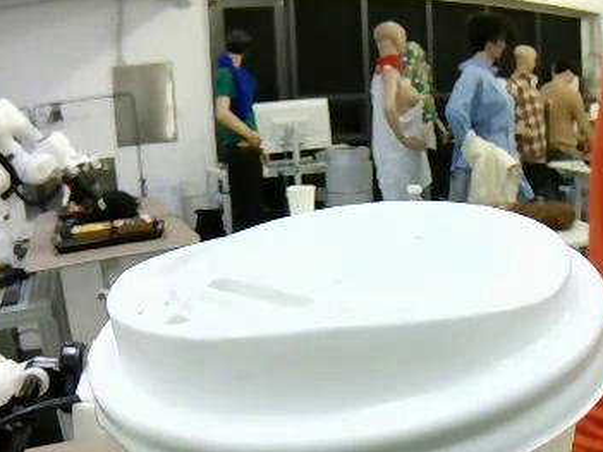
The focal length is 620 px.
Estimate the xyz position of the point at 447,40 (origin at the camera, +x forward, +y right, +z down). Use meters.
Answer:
(6.851, 1.626, -2.155)

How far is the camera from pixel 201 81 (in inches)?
254.68

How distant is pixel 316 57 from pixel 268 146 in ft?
6.389

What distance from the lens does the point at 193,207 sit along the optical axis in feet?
20.039

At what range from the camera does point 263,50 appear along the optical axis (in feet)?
21.293

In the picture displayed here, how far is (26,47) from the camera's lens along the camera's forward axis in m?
5.858

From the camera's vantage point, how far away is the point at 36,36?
19.254 feet

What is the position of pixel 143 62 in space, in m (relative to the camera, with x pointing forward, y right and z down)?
(6.251, -1.635, -1.717)

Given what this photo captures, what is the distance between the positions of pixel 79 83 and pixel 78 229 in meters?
4.427

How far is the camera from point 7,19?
18.846 ft

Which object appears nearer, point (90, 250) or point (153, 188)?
point (90, 250)

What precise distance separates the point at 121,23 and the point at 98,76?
59.8 cm

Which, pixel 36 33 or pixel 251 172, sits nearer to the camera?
pixel 251 172

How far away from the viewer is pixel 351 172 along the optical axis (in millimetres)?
5270

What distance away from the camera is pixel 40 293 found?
7.010 feet

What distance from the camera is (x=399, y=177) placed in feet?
10.694

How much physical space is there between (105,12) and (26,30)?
2.736ft

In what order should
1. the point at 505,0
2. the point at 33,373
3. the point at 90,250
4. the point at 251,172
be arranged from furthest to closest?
the point at 505,0 > the point at 251,172 > the point at 90,250 > the point at 33,373

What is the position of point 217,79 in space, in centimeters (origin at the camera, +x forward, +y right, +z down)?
(435.2, -59.7, -104.1)

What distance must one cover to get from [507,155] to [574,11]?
5.530 meters

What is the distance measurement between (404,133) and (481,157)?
19.71 inches

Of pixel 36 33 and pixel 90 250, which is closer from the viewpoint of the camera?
pixel 90 250

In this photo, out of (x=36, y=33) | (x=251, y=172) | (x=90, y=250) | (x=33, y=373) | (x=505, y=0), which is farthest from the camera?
(x=505, y=0)
